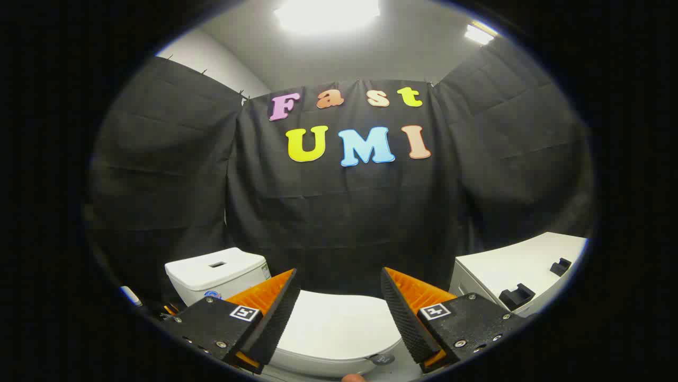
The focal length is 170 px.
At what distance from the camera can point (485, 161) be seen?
75.1 cm

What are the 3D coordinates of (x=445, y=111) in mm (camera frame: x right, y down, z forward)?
(800, -783, 1035)

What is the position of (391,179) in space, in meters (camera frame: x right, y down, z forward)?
(0.306, -0.139, 1.087)

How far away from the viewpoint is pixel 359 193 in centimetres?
108.0

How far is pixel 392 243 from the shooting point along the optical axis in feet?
3.465

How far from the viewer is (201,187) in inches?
31.16

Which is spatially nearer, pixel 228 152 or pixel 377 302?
pixel 377 302

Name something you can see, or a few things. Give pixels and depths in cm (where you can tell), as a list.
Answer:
- white cistern (214, 274): 32.0 cm
- white cabinet (516, 268)
- small dark round button (382, 359)

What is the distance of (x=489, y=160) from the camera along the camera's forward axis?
0.730 meters

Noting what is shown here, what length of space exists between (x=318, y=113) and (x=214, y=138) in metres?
0.813

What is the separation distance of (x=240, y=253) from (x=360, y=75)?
2.718 metres

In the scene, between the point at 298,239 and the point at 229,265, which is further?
the point at 298,239

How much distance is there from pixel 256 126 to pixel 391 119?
1.029 metres

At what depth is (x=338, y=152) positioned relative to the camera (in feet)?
3.663

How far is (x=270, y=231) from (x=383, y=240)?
2.422ft

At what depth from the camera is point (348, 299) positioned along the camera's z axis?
0.458 meters

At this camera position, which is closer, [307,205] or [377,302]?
[377,302]

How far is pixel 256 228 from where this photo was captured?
102.4 cm
